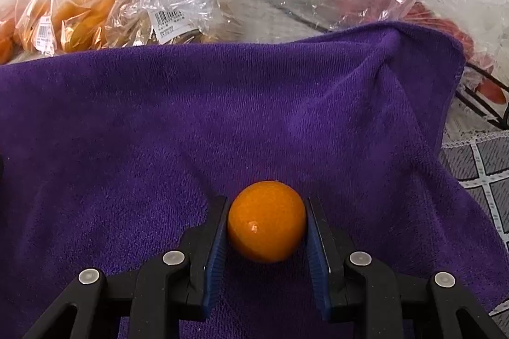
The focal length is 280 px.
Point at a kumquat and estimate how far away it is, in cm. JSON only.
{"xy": [266, 220], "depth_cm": 9.8}
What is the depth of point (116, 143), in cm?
15.3
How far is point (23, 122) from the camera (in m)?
0.161
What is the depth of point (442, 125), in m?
0.153
